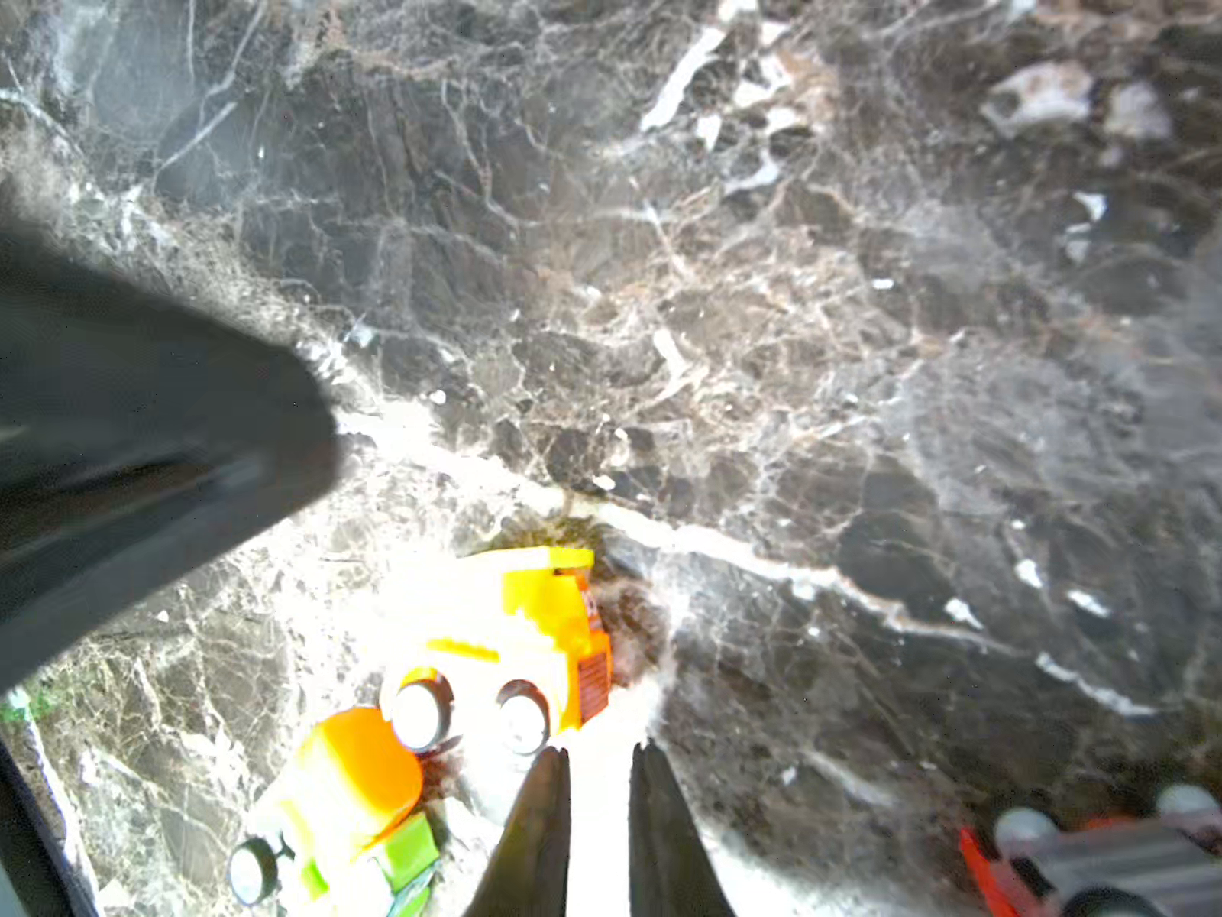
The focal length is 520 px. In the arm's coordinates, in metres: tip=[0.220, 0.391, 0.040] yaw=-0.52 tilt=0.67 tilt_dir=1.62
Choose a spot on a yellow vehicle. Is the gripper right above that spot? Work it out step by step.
Yellow vehicle: at (524, 626)
Spot straight below the gripper: (639, 715)
Offset right in the picture ≈ -0.015 m
Offset up in the picture ≈ 0.022 m
Picture right, in the arm's axes = (cos(yaw), sin(yaw)) = (cos(-0.52), sin(-0.52)) = (0.868, -0.497)
Picture up, in the arm's axes = (-sin(yaw), cos(yaw)) = (0.497, 0.868)
Move = offset right × picture right + offset up × picture up = -0.015 × (0.868, -0.497) + 0.022 × (0.497, 0.868) = (-0.002, 0.027) m
Goal = tip + move = (0.220, 0.391) + (-0.002, 0.027) = (0.218, 0.418) m
Distance to move = √((-0.002)² + 0.027²) = 0.027 m
Lined up (within 0.02 m)? 0.027 ≥ 0.02, so no
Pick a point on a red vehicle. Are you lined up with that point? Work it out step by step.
Red vehicle: at (1135, 866)
Spot straight below the gripper: (639, 715)
Offset right in the picture ≈ 0.080 m
Offset up in the picture ≈ -0.004 m
Picture right, in the arm's axes = (cos(yaw), sin(yaw)) = (cos(-0.52), sin(-0.52)) = (0.868, -0.497)
Picture up, in the arm's axes = (-sin(yaw), cos(yaw)) = (0.497, 0.868)
Move = offset right × picture right + offset up × picture up = 0.080 × (0.868, -0.497) + (-0.004) × (0.497, 0.868) = (0.067, -0.043) m
Goal = tip + move = (0.220, 0.391) + (0.067, -0.043) = (0.287, 0.348) m
Distance to move = √(0.067² + (-0.043)²) = 0.080 m
Lined up (within 0.02 m)? 0.080 ≥ 0.02, so no
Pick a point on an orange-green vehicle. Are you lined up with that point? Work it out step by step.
Orange-green vehicle: at (350, 786)
Spot straight below the gripper: (639, 715)
Offset right in the picture ≈ -0.064 m
Offset up in the picture ≈ -0.017 m
Picture right, in the arm's axes = (cos(yaw), sin(yaw)) = (cos(-0.52), sin(-0.52)) = (0.868, -0.497)
Picture up, in the arm's axes = (-sin(yaw), cos(yaw)) = (0.497, 0.868)
Move = offset right × picture right + offset up × picture up = -0.064 × (0.868, -0.497) + (-0.017) × (0.497, 0.868) = (-0.064, 0.017) m
Goal = tip + move = (0.220, 0.391) + (-0.064, 0.017) = (0.156, 0.408) m
Distance to move = √((-0.064)² + 0.017²) = 0.066 m
Lined up (within 0.02 m)? 0.066 ≥ 0.02, so no
